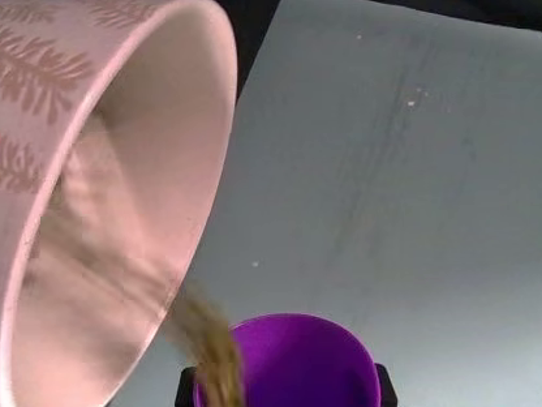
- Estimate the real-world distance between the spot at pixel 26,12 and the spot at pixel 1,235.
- 5.8 centimetres.
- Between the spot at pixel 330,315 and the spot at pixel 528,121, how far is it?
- 42.4 centimetres.
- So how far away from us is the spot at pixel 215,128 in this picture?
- 20.2 centimetres.
